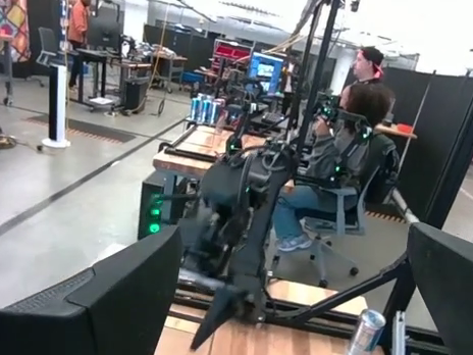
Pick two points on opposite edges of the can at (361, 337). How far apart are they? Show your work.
True size ≈ 5.1 cm
Opposite edges: (353, 334), (376, 343)
Size in pixels = √((376 - 353)² + (343 - 334)²) = 25 px
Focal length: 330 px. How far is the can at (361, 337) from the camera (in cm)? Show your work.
Distance from the camera = focal length × true size / size in pixels = 330 × 5.1 / 25 = 67.3 cm
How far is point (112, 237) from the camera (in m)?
2.49
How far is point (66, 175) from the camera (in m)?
3.27
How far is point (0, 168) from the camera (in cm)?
312.1
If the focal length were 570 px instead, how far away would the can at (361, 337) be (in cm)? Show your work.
Distance from the camera = focal length × true size / size in pixels = 570 × 5.1 / 25 = 116.3 cm
